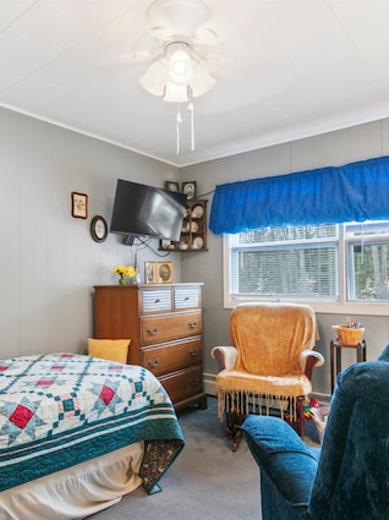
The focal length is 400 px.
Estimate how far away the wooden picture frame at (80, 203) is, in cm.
362.9
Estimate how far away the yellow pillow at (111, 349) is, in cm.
331.2
